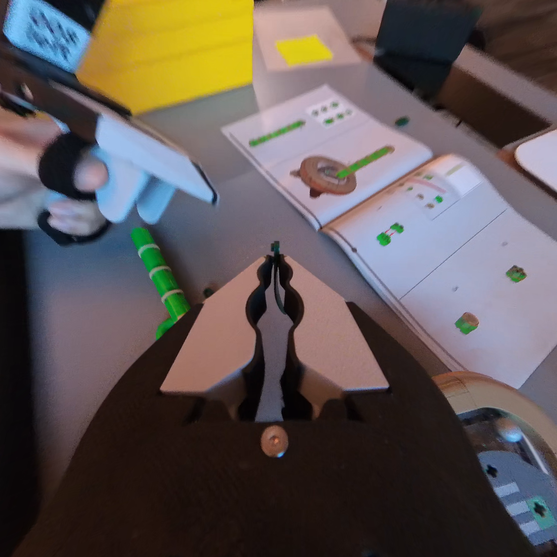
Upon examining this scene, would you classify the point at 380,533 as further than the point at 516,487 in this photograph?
No

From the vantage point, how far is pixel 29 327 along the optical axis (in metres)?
0.188

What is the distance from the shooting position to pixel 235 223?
233 millimetres

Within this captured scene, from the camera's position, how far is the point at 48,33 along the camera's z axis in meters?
0.152

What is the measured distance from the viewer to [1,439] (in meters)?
0.143

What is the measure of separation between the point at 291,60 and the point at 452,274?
0.406 m

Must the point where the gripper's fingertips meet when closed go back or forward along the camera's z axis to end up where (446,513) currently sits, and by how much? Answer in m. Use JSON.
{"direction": "back", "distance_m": 0.112}

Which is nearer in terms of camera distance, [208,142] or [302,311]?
[302,311]

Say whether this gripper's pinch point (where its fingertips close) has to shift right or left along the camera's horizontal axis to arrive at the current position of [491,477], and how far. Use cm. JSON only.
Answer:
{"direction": "right", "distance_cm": 9.8}

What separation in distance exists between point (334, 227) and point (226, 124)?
0.210 m

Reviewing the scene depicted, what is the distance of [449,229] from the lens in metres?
0.223

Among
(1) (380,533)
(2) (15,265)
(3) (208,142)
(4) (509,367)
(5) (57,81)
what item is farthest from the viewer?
(3) (208,142)

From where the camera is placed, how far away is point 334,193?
24.4cm

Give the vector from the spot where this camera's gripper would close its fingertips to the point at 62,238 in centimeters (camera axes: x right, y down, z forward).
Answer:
(-17.5, -1.9, 3.8)

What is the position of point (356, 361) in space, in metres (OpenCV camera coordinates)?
(0.024, 0.025, 0.072)

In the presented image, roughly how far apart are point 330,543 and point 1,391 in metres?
0.226

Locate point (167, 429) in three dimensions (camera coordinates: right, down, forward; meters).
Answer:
(-0.026, 0.036, 0.056)

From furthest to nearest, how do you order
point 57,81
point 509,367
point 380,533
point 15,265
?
point 15,265 > point 509,367 > point 57,81 > point 380,533

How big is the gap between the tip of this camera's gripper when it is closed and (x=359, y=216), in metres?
0.113

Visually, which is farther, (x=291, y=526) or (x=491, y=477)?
(x=491, y=477)

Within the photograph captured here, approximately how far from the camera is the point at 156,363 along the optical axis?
71 mm

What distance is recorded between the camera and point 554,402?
0.166 meters

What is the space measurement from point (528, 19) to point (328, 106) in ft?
11.365

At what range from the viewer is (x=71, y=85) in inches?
5.57

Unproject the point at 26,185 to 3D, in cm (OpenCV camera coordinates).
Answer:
(-17.4, -6.4, 16.1)

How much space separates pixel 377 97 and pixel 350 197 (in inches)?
8.03

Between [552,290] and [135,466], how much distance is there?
30.8cm
